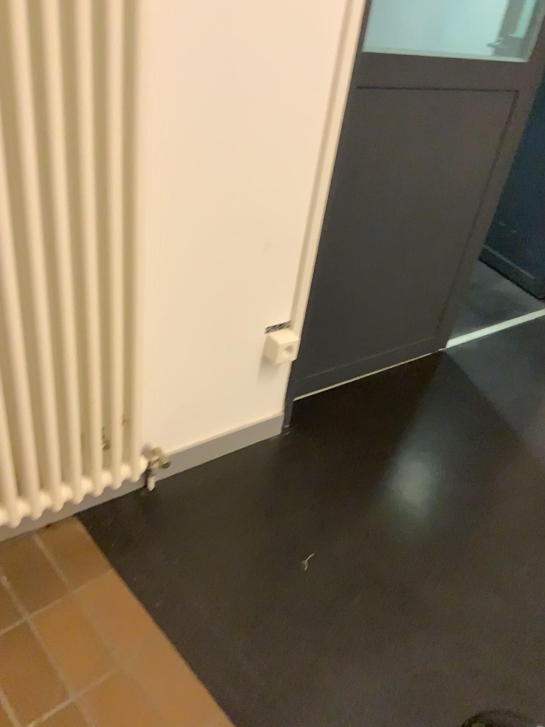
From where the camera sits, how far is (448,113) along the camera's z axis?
1725mm

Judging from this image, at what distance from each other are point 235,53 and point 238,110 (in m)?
0.10

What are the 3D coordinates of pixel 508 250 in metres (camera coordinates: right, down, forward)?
(1.20, -0.57, 3.12)

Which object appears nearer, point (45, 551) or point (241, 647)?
point (241, 647)

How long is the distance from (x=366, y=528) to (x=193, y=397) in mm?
568

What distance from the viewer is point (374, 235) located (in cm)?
182

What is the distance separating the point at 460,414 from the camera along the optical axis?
6.83 feet

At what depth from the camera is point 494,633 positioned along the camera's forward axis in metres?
1.38

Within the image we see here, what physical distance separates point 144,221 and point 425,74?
90 cm

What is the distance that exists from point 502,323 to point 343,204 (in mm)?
1320

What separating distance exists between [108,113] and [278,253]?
1.94 ft

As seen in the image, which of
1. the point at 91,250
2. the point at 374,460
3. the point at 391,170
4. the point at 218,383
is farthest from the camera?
the point at 374,460

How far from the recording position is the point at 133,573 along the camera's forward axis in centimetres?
139

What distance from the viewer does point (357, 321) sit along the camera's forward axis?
200 cm

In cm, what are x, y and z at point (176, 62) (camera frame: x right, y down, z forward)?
(-17, -53, 108)

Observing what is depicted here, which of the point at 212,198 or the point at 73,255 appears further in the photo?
the point at 212,198

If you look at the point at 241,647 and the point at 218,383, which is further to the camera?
the point at 218,383

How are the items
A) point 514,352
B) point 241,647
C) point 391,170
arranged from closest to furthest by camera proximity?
1. point 241,647
2. point 391,170
3. point 514,352

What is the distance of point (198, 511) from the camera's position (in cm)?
156

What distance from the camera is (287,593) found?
4.58 ft

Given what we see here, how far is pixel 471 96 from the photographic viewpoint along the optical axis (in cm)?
174

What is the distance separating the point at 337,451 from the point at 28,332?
1.02 meters

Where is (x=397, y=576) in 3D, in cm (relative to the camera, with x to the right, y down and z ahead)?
(30, 52, 148)
